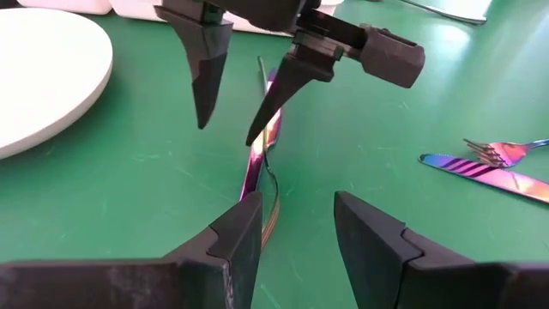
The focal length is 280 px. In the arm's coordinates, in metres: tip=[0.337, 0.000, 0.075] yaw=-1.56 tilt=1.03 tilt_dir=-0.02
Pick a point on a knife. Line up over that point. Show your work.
Knife: pixel (515, 183)
Spot straight below the gripper: (286, 269)
Offset right in the image ≈ 0.179 m
Offset up in the image ≈ 0.066 m
Image right, in the arm's axes = (cos(yaw), sin(yaw)) = (cos(-1.56), sin(-1.56)) = (0.011, -1.000)
Image up, in the arm's axes = (-sin(yaw), cos(yaw)) = (1.000, 0.011)
Move = offset right · image right + offset up · image up = 0.179 · (0.011, -1.000) + 0.066 · (1.000, 0.011) = (0.068, -0.178) m
New position = tip + move = (0.337, 0.000) + (0.068, -0.178) = (0.405, -0.178) m
Length of the move = √(0.068² + (-0.178)²) = 0.191 m
Lined up before the move (within 0.02 m)? 0.191 ≥ 0.02, so no
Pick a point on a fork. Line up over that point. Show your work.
Fork: pixel (500, 154)
Spot straight below the gripper: (286, 269)
Offset right in the image ≈ 0.175 m
Offset up in the image ≈ 0.089 m
Image right, in the arm's axes = (cos(yaw), sin(yaw)) = (cos(-1.56), sin(-1.56)) = (0.011, -1.000)
Image up, in the arm's axes = (-sin(yaw), cos(yaw)) = (1.000, 0.011)
Move = offset right · image right + offset up · image up = 0.175 · (0.011, -1.000) + 0.089 · (1.000, 0.011) = (0.091, -0.174) m
New position = tip + move = (0.337, 0.000) + (0.091, -0.174) = (0.428, -0.174) m
Length of the move = √(0.091² + (-0.174)²) = 0.196 m
Lined up before the move (within 0.02 m)? 0.196 ≥ 0.02, so no
